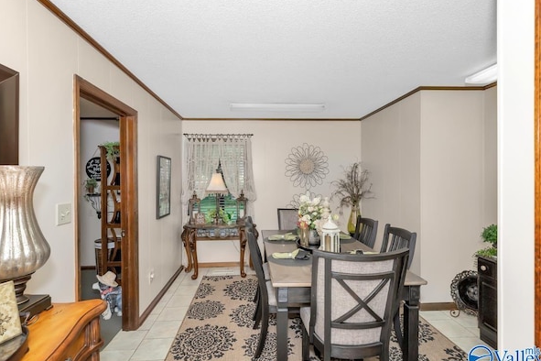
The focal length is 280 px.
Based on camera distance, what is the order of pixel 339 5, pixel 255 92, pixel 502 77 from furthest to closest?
pixel 255 92 > pixel 339 5 > pixel 502 77

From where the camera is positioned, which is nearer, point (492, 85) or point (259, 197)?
point (492, 85)

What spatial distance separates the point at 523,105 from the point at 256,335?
8.69 feet

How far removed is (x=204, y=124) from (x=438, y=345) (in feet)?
14.0

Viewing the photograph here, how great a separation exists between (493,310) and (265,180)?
335cm

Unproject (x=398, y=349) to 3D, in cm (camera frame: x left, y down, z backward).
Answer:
(-114, 151, -246)

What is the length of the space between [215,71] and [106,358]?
272cm

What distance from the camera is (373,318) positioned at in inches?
67.4

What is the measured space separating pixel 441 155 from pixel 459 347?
195cm

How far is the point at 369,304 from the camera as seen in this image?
1.69 metres

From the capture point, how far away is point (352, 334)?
171 centimetres

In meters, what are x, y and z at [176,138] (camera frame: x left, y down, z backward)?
(1.48, -0.65, -4.37)

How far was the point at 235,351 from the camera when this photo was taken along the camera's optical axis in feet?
7.92

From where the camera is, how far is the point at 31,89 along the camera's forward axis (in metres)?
1.53

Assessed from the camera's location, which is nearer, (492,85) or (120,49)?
(120,49)

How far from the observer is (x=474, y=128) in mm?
3216

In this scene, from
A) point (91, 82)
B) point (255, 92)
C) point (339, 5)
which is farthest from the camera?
point (255, 92)

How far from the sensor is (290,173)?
4.84 metres

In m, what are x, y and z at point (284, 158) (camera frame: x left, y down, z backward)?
(-0.24, -0.39, -4.83)

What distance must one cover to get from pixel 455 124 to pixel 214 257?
3997 mm

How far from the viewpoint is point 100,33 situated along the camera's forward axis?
1980 millimetres

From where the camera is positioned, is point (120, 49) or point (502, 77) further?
point (120, 49)

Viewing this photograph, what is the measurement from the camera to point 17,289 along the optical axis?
104 centimetres
